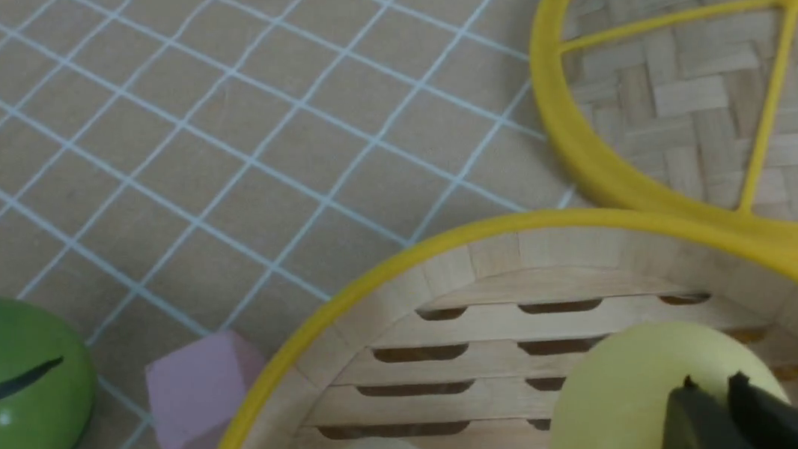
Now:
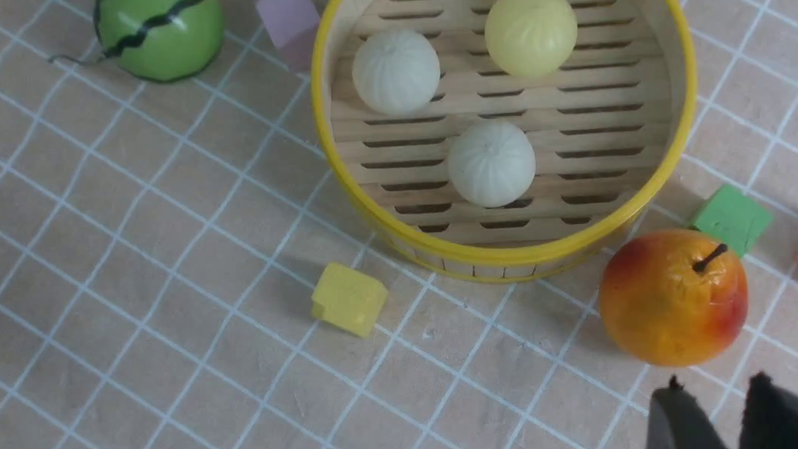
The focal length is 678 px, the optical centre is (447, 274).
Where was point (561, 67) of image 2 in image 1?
out of view
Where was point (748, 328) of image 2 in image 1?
out of view
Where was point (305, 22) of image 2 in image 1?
[220, 412]
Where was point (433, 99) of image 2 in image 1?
out of view
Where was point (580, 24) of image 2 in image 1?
hidden
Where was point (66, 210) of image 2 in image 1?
out of view
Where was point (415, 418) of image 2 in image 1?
out of view
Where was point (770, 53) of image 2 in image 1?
out of view
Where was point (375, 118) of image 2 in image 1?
out of view
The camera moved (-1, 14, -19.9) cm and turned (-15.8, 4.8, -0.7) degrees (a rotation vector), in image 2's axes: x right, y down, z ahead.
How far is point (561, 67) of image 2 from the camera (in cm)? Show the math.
In image 1: out of view, so can't triangulate
Depth ≈ 42.9 cm
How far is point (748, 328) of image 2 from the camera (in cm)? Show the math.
In image 1: out of view, so can't triangulate
Depth ≈ 42.9 cm
